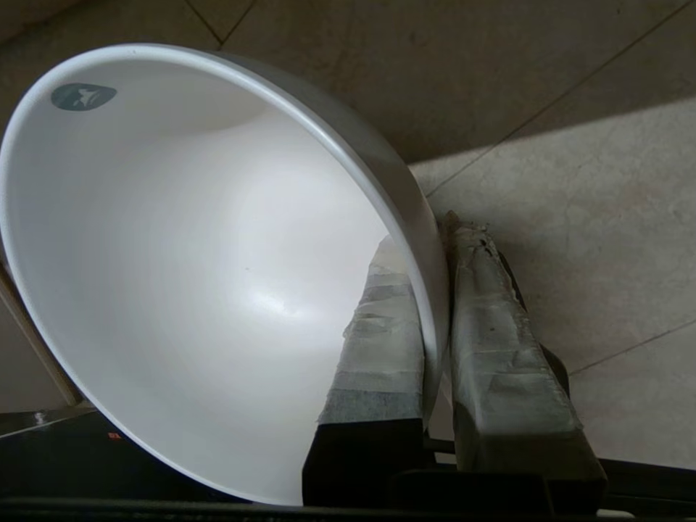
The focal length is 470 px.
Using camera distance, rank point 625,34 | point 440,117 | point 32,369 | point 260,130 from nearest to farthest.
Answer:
point 260,130 < point 625,34 < point 440,117 < point 32,369

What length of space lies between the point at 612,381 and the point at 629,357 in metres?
0.047

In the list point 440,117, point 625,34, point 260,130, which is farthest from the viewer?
point 440,117

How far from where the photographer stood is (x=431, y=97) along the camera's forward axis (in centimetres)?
56.5

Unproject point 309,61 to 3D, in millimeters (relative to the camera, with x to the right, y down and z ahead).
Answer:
(-49, -258, 610)

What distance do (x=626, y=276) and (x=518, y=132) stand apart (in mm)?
229

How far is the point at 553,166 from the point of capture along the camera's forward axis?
538 mm

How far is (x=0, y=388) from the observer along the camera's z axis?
3.928ft

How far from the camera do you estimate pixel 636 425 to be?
0.640 m

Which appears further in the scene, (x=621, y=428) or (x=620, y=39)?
(x=621, y=428)

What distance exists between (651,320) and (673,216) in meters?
0.143

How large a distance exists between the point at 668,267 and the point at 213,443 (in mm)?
576

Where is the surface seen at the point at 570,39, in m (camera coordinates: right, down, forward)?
(0.242, -0.241, 0.483)

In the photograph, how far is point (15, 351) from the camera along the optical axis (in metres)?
1.113

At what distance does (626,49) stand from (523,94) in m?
0.113

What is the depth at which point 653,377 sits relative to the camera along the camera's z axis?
1.958 feet

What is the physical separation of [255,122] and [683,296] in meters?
0.602

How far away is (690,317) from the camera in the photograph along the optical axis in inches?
21.53

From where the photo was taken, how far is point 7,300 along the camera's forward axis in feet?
3.382

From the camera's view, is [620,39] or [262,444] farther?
[620,39]

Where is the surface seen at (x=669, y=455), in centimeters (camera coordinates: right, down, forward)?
(48.4, 29.4, 65.0)

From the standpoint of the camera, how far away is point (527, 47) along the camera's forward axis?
502 millimetres

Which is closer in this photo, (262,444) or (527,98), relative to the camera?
(262,444)
